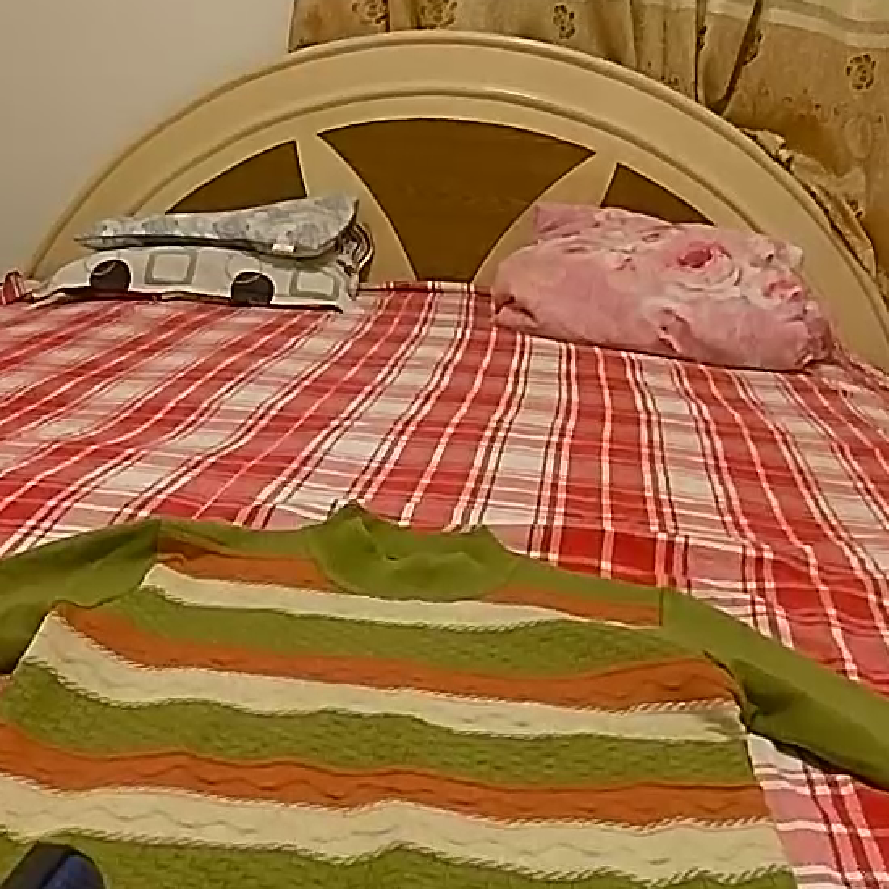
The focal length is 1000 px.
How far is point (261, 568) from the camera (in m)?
0.684
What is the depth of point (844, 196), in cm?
189.7
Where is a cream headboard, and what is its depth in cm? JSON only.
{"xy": [445, 130], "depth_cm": 187.3}
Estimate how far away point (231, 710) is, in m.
0.510
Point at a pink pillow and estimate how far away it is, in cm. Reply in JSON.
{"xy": [606, 275], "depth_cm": 162.0}
